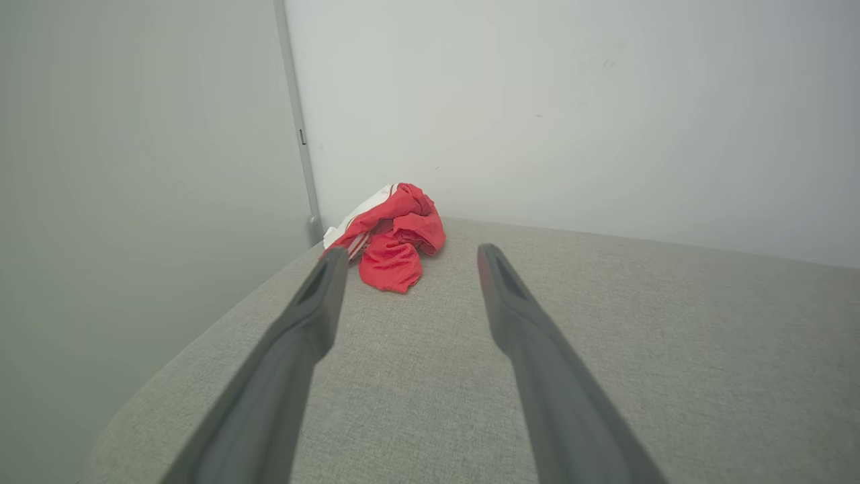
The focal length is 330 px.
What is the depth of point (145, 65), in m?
0.461
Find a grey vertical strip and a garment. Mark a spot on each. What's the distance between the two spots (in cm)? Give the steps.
Grey vertical strip: pixel (314, 224), depth ≈ 88.5 cm
Garment: pixel (395, 230), depth ≈ 40.1 cm
Gap in the image plane ≈ 26.6 cm
Depth gap = 88.5 − 40.1 = 48.4 cm
Distance = √(gap in the image plane² + depth gap²) = √(26.6² + 48.4²) = 55.2 cm
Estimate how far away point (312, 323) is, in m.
0.077
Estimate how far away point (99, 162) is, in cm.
42.7
